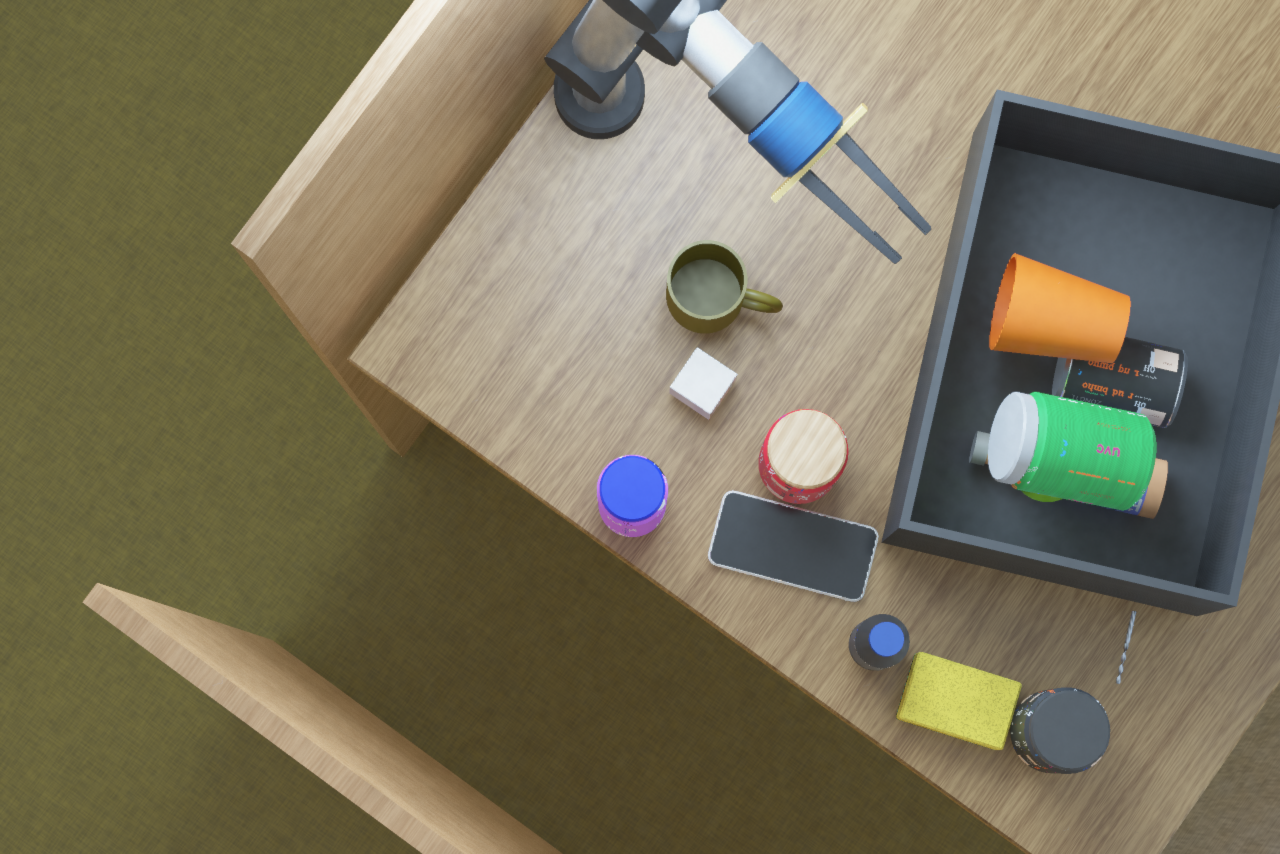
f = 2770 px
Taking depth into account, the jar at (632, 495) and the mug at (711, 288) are 0.27 m apart.
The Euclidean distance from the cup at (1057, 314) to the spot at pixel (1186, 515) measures 0.26 m.
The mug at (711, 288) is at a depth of 2.60 m.
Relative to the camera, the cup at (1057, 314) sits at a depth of 2.45 m.
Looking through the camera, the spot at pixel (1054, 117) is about 2.47 m away.
